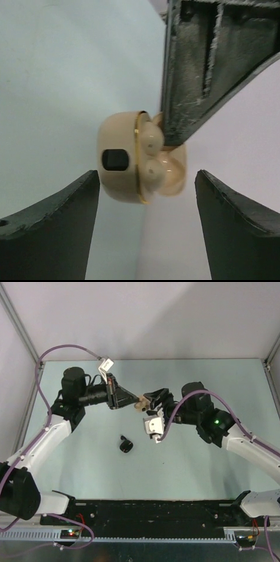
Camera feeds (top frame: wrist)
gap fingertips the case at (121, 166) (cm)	1.7
